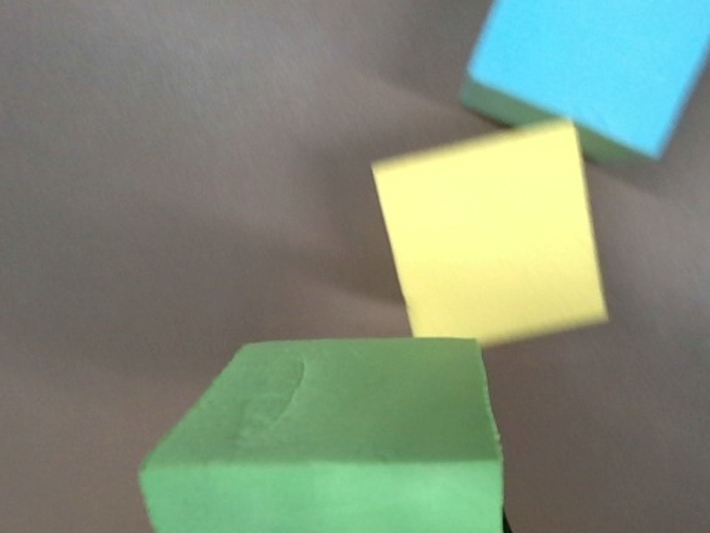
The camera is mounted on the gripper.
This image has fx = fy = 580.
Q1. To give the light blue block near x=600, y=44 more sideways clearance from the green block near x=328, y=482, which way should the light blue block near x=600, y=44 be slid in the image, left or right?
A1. right

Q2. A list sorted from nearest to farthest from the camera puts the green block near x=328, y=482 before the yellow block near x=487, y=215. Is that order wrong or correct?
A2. correct

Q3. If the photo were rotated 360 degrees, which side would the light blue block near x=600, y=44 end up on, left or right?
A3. right

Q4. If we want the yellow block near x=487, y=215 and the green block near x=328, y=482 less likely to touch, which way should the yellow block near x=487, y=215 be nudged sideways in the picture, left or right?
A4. right

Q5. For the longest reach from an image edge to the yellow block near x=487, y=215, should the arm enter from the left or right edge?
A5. left

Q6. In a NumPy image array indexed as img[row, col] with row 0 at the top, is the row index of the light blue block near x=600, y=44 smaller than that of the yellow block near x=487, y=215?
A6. yes

